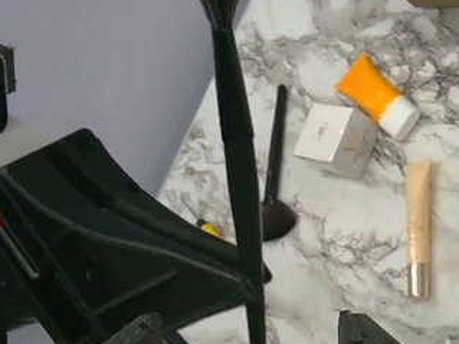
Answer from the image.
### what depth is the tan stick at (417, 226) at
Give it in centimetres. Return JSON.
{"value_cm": 48.5}

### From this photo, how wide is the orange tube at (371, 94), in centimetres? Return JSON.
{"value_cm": 3.6}

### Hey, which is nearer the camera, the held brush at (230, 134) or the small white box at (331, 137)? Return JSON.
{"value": "held brush"}

